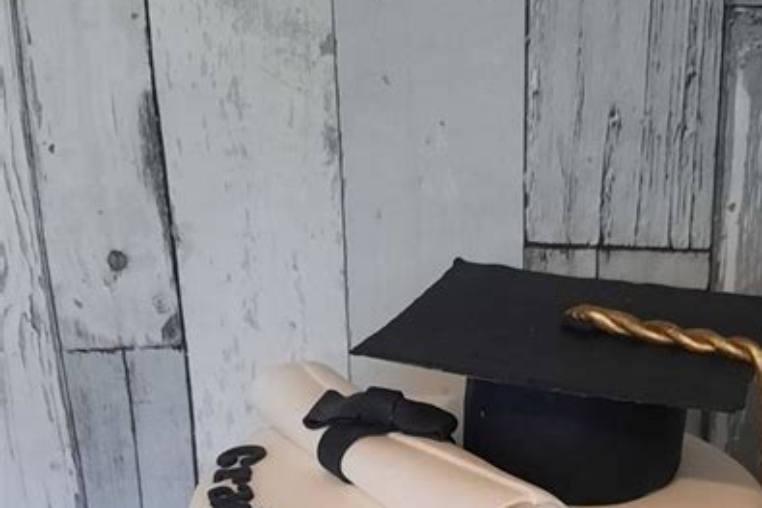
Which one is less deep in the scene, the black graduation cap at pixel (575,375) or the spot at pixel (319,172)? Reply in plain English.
The black graduation cap at pixel (575,375), by the look of it.

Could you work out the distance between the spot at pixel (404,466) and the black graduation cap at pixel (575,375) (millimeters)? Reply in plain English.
70mm

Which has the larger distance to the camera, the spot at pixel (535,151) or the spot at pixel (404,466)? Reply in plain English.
The spot at pixel (535,151) is farther.

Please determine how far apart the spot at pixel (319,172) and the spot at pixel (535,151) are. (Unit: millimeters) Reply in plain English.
Best guess: 102mm.

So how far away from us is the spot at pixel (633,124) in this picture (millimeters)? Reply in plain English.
Roughly 982mm from the viewpoint.

